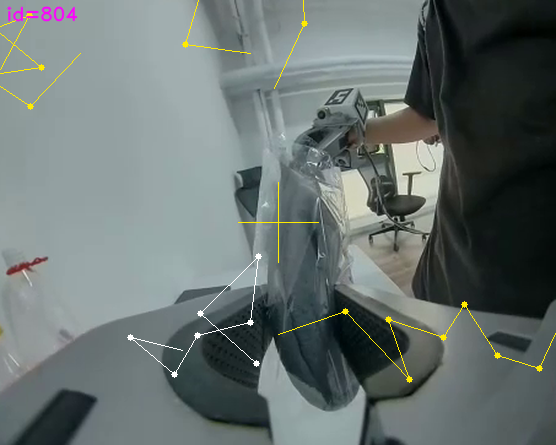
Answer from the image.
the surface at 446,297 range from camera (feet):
0.6
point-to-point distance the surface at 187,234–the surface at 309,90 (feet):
7.0
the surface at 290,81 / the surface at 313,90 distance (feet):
1.4
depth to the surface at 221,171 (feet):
4.1
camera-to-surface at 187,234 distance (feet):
2.2
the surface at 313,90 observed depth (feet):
6.1
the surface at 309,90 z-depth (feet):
6.1
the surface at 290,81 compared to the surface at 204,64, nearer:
surface at 204,64
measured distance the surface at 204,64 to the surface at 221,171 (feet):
2.7
